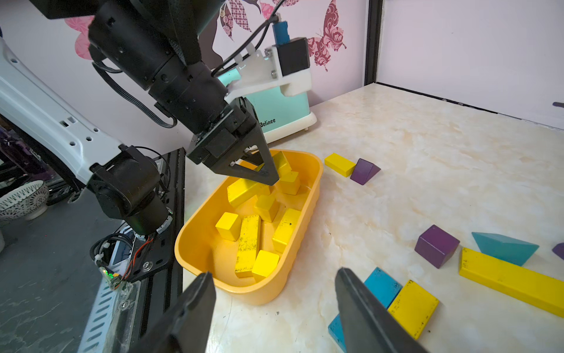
**Question:** Estimate the camera's range to the point at x=394, y=133.
**Answer:** 46.3 cm.

**Question:** how far is it the point at x=216, y=88 to the point at x=53, y=95
**Answer:** 26.9 cm.

**Question:** Could you estimate how far the point at x=244, y=203 is from the camera?
**Answer:** 38.6 cm.

**Question:** Range to the point at x=200, y=306?
**Answer:** 7.7 cm.

